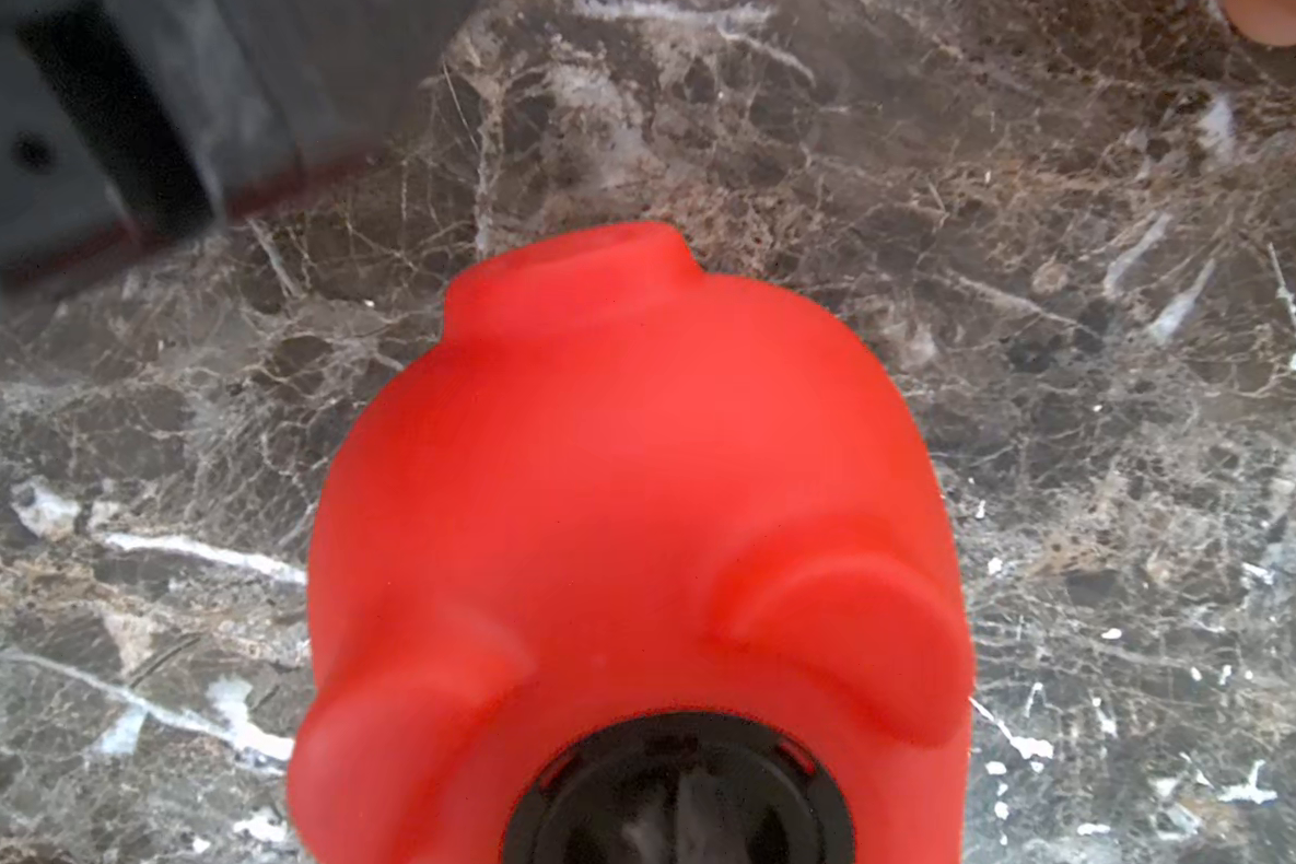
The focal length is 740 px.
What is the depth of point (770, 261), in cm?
18.2
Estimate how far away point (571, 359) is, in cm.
9.0
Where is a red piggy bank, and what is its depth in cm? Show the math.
Pixel: (630, 516)
Endpoints: (316, 688), (967, 626)
Size in the image = sqrt((967 - 316)**2 + (688 - 626)**2) = 654 px
Actual size ~ 7.3 cm
Distance = focal length * actual size / size in the image = 740 * 7.3 / 654 = 8.3 cm
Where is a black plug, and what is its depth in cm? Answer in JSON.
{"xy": [813, 838], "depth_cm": 8.7}
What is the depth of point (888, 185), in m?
0.18
